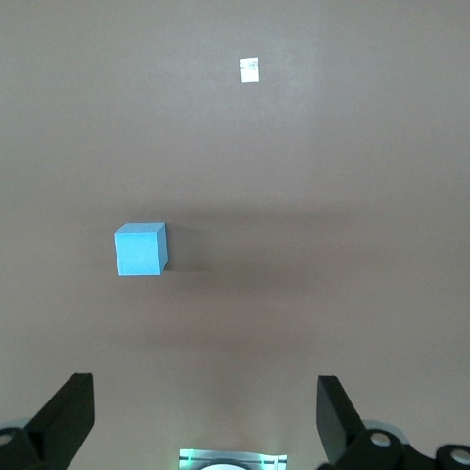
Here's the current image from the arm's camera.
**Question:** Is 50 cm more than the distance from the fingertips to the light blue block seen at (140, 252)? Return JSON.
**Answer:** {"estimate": true}

